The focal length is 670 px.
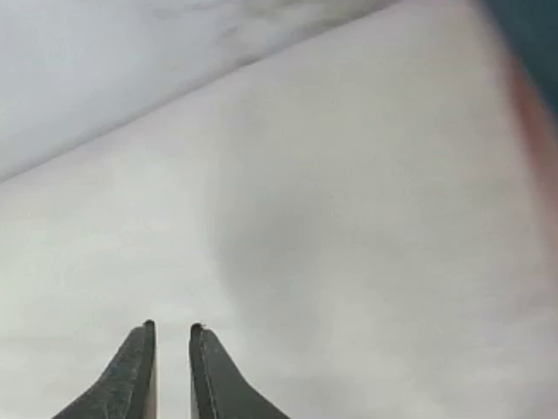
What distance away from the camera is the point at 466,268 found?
0.613ft

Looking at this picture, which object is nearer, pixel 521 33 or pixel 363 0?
pixel 521 33

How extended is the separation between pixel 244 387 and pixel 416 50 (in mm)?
109

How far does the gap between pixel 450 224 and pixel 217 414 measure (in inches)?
4.31

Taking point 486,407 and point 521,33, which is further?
point 486,407

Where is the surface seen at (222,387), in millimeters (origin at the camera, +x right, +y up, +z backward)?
(-9, -28, -106)

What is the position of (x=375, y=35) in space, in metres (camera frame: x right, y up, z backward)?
(0.024, 0.045, -0.181)

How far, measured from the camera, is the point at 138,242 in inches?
7.52

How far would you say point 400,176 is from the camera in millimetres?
185

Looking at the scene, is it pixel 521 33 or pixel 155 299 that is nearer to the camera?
pixel 521 33

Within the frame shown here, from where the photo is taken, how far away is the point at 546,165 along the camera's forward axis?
182 millimetres

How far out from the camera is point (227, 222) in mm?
189

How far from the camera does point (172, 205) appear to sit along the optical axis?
0.189m

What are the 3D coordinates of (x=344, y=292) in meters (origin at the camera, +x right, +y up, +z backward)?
(0.018, -0.023, -0.189)

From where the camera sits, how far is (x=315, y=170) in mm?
186

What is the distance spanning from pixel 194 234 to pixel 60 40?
0.066 m

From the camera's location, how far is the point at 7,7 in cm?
18.5

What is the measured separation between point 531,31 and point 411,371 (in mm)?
94

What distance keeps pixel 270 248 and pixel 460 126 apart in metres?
0.059

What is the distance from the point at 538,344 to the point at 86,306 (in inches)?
4.97

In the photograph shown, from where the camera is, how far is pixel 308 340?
19.1 centimetres
